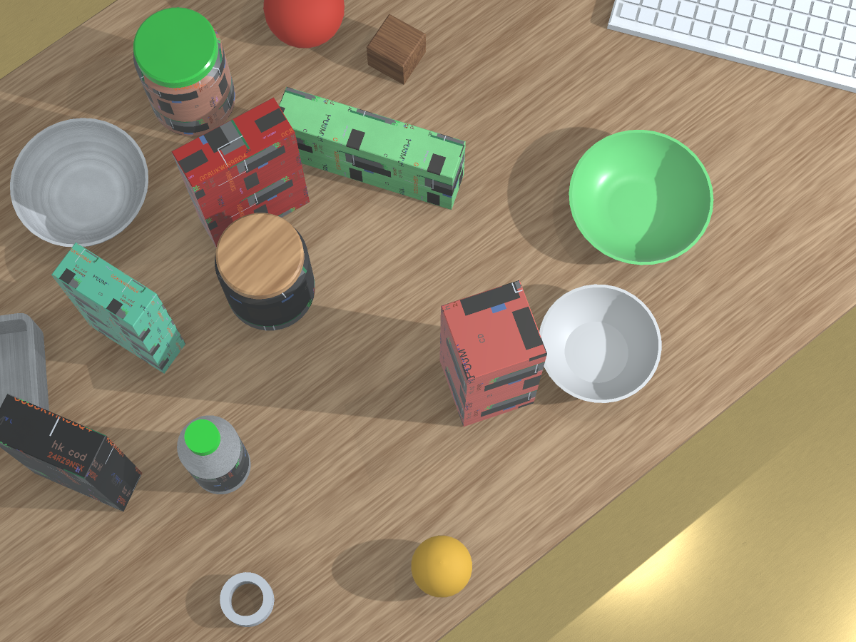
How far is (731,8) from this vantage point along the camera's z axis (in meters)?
1.593

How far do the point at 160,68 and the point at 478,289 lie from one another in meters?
0.374

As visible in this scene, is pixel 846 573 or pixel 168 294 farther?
pixel 846 573

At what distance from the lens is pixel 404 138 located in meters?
1.477

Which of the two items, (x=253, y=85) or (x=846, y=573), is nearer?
(x=253, y=85)

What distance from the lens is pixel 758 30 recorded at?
5.202ft

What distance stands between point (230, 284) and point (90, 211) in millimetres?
220

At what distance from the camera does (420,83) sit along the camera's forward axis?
1.588 m

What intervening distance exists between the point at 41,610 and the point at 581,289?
0.595 metres

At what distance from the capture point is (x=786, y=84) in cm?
158.7

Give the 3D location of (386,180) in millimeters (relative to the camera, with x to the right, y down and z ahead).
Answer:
(-42, -140, 1530)

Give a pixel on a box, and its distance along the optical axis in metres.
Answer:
(375, 148), 1.474 metres

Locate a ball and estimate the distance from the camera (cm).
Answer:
(441,566), 139.1 cm

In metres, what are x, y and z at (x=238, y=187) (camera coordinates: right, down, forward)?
(-0.175, -0.124, 1.422)

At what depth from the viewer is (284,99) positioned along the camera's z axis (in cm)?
148.9

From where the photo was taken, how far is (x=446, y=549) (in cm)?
139.8

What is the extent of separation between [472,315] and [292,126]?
0.294 m

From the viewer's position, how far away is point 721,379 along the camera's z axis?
1.498 m

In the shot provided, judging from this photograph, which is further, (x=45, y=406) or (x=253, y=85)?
(x=253, y=85)
